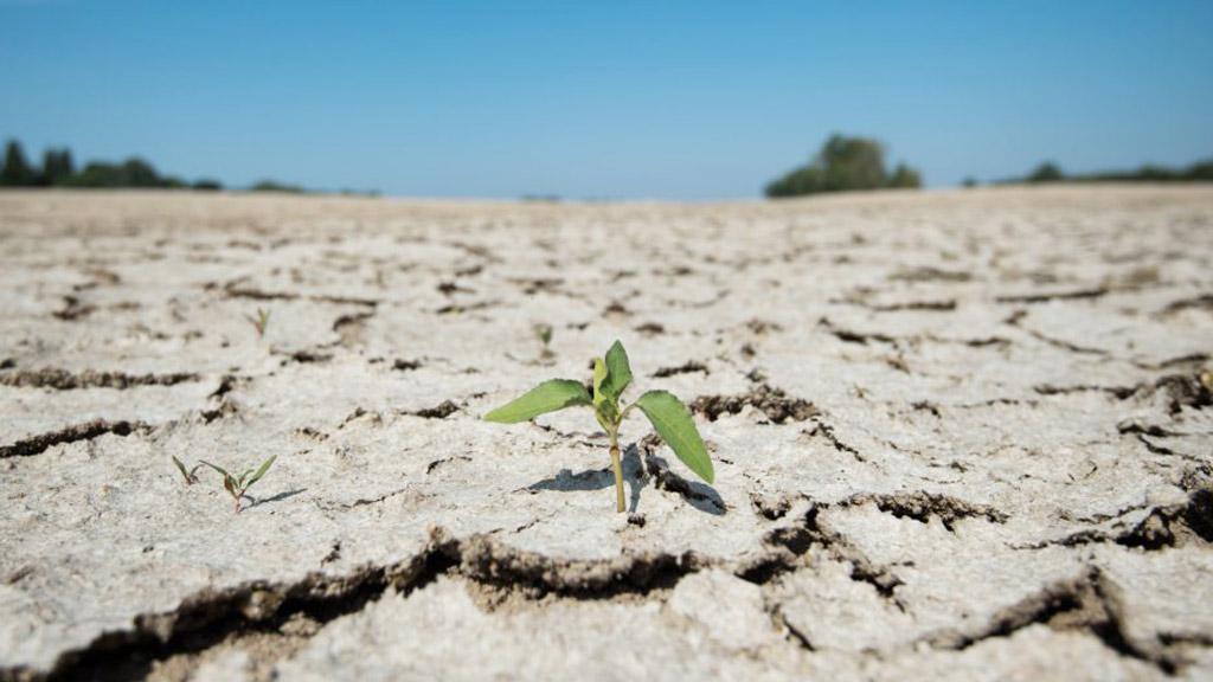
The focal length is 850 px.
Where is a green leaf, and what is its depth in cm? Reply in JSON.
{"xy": [541, 401], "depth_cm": 29.1}
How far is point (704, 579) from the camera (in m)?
0.277
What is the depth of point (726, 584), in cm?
27.6
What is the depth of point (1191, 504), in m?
0.308
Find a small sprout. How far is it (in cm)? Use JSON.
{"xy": [613, 415], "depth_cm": 31.3}
